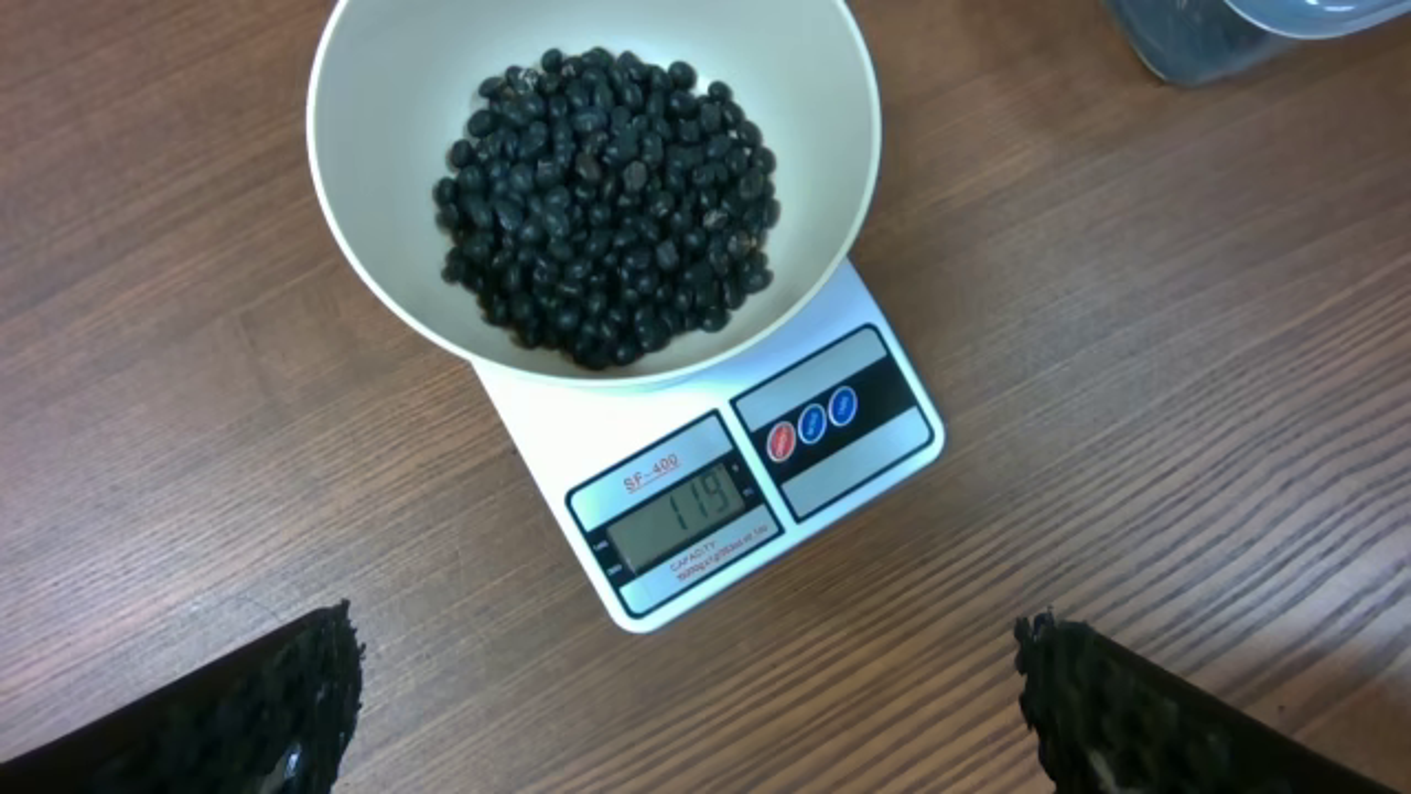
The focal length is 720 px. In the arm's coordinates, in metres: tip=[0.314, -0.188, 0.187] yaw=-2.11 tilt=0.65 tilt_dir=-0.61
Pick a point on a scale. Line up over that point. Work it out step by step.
Scale: pixel (688, 512)
Where the gripper would land: (678, 575)
Offset right in the image ≈ 0.004 m
Offset up in the image ≈ 0.023 m
Image right, in the arm's axes = (cos(yaw), sin(yaw)) = (cos(-2.11), sin(-2.11)) = (-0.513, -0.858)
Image up, in the arm's axes = (-sin(yaw), cos(yaw)) = (0.858, -0.513)
Move = offset right × image right + offset up × image up = 0.004 × (-0.513, -0.858) + 0.023 × (0.858, -0.513) = (0.018, -0.015) m
New position = tip + move = (0.314, -0.188) + (0.018, -0.015) = (0.332, -0.203) m
Length of the move = √(0.018² + (-0.015)²) = 0.023 m
Lined up before moving (within 0.02 m)? 0.023 ≥ 0.02, so no
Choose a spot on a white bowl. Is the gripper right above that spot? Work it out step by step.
White bowl: pixel (364, 221)
Where the gripper would land: (678, 575)
Offset right in the image ≈ -0.097 m
Offset up in the image ≈ 0.106 m
Image right, in the arm's axes = (cos(yaw), sin(yaw)) = (cos(-2.11), sin(-2.11)) = (-0.513, -0.858)
Image up, in the arm's axes = (-sin(yaw), cos(yaw)) = (0.858, -0.513)
Move = offset right × image right + offset up × image up = -0.097 × (-0.513, -0.858) + 0.106 × (0.858, -0.513) = (0.141, 0.029) m
New position = tip + move = (0.314, -0.188) + (0.141, 0.029) = (0.455, -0.159) m
Length of the move = √(0.141² + 0.029²) = 0.144 m
Lined up (within 0.02 m)? 0.144 ≥ 0.02, so no
